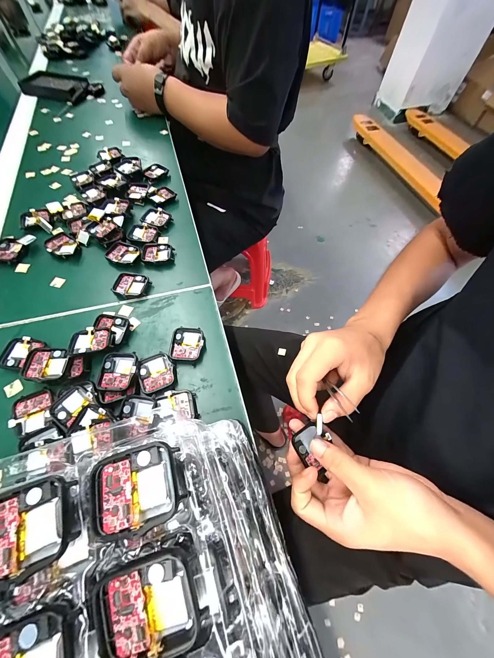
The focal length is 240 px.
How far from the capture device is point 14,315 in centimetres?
31.2

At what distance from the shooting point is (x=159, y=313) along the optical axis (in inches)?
12.55

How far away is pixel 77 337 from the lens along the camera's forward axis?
0.28 meters

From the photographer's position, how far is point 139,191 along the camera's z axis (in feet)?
1.39

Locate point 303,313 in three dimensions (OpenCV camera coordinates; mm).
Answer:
(280, -78, 1198)

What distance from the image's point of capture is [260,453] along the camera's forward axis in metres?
0.89

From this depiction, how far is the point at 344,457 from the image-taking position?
0.22 metres

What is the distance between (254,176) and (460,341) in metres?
0.57

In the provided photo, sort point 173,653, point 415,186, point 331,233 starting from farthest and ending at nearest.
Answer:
point 415,186
point 331,233
point 173,653

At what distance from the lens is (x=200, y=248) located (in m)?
0.37

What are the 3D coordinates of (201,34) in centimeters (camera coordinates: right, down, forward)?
(-8.2, -53.5, 43.5)

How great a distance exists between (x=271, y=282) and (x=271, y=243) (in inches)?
12.50

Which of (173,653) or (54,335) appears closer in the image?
(173,653)

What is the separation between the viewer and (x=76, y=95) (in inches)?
22.94

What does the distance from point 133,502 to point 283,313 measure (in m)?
1.11

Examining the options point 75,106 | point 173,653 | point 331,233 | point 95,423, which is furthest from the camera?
point 331,233

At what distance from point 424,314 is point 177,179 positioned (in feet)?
1.62

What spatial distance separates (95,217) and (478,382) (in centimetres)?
52.5

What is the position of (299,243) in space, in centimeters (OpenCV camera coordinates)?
(32.7, -53.9, 150.8)

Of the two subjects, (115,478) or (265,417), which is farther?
(265,417)

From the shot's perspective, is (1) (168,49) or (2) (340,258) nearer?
(1) (168,49)

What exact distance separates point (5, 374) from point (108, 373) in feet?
0.40

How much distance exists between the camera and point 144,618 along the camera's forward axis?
0.354 feet
